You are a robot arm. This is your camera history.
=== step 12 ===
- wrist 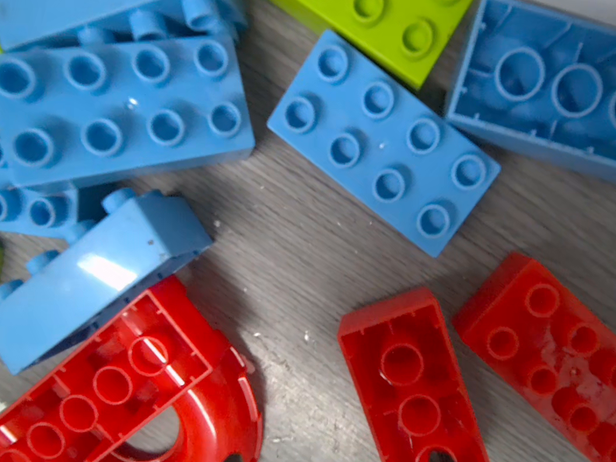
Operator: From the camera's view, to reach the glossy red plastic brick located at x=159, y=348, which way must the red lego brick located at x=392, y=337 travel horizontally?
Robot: Left
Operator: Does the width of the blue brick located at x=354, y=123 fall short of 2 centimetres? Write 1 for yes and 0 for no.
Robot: 0
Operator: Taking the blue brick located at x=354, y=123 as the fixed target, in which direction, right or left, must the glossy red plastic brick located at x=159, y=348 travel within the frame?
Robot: Right
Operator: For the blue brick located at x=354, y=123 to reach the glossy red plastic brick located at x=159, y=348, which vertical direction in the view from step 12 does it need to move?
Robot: Down
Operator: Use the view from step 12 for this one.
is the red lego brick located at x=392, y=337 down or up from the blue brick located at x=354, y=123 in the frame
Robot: Down
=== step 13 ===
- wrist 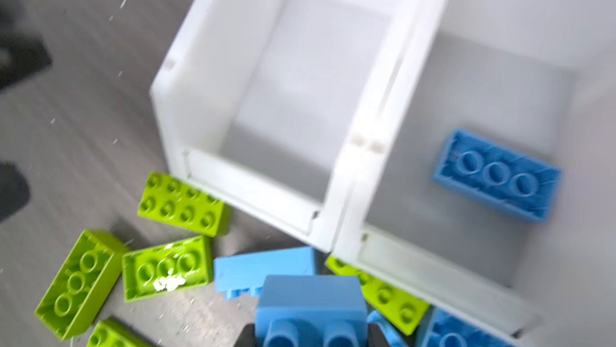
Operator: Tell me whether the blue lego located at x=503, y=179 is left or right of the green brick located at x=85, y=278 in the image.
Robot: Right
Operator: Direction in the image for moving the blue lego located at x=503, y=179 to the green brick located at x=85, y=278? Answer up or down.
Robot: Down
